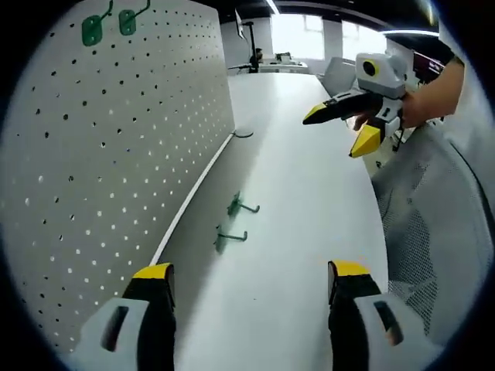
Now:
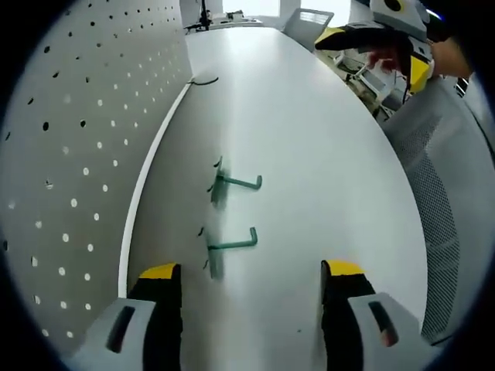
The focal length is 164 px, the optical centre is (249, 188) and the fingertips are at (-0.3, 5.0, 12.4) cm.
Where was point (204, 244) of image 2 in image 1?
[217, 234]
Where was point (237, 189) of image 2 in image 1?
[243, 211]
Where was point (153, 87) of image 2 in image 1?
[196, 128]
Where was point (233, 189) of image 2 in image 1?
[241, 210]
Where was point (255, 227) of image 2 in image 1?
[247, 231]
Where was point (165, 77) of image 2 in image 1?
[208, 120]
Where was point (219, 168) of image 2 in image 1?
[237, 197]
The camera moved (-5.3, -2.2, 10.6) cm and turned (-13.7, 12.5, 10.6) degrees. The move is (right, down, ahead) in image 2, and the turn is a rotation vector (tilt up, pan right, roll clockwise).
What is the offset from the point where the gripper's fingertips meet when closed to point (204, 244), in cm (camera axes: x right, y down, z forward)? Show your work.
Same point in image 1: (217, 234)
Lens distortion: small
Corrected for the turn = (217, 234) rotated by (13.7, -12.5, -10.6) degrees = (186, 204)
Parallax in y = 204 - 244 = -40 px
Pixels from centre = 204 - 188 = 16 px
Depth = (focal length * move down - pixels from centre * move ahead) / parallax = (164 * (-2.2) - 16 * 10.6) / (-40) = (-360.8 - 169.6) / (-40) = -530.4 / (-40) = 13.3 cm
Right of the camera ~ -3.9 cm
Down from the camera ~ 4.9 cm
Offset = (right, down, depth) - fingertips = (-3.9, 4.9, 13.3) - (-0.3, 5.0, 12.4) = (-3.6, -0.1, 0.9) cm
Is that point where the fingertips would close? maybe
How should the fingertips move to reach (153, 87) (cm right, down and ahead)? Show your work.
Same point in image 1: (196, 128)
Lens distortion: too large to triangulate
Depth by eye ~ 15.2 cm
Right of the camera ~ -12.2 cm
Down from the camera ~ -12.8 cm
Offset = (right, down, depth) - fingertips = (-12.2, -12.8, 15.2) - (-0.3, 5.0, 12.4) = (-11.9, -17.8, 2.8) cm
Is that point where the fingertips would close? no
